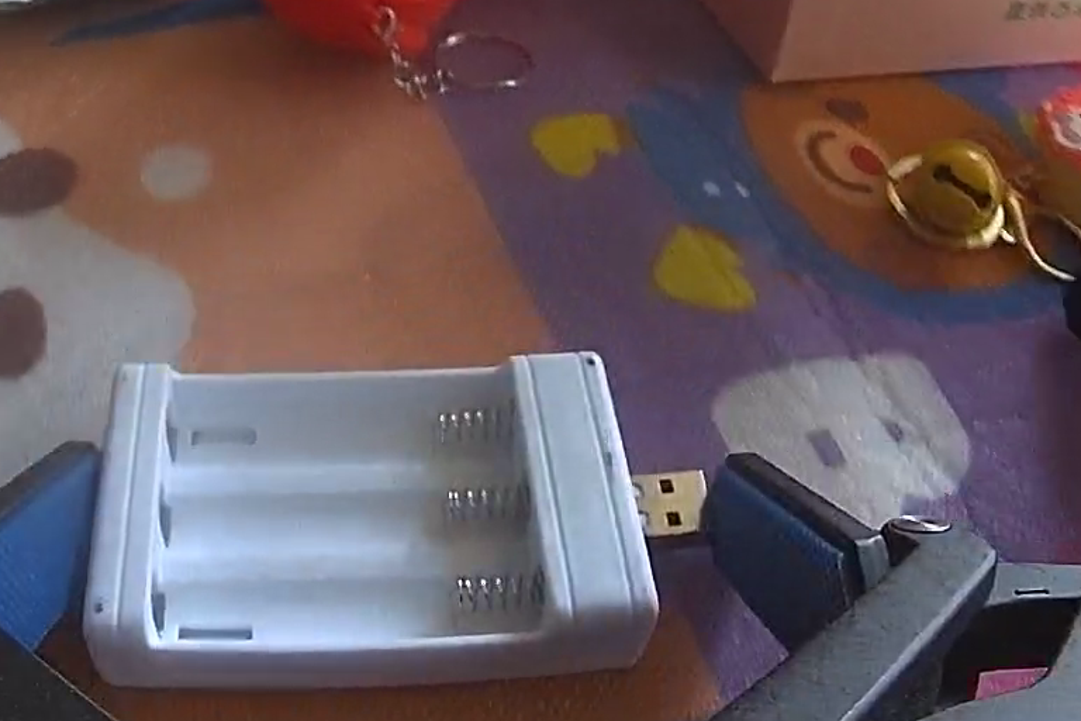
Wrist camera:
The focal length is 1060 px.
<question>Measuring x from the photo's centre, increasing to the right, is the white battery charger's horizontal error positive or negative?
[1] negative
[2] positive</question>
<answer>1</answer>
<question>If this photo were printed and then turned round through a half circle, which side would the white battery charger be on, right or left?
[1] left
[2] right</question>
<answer>2</answer>
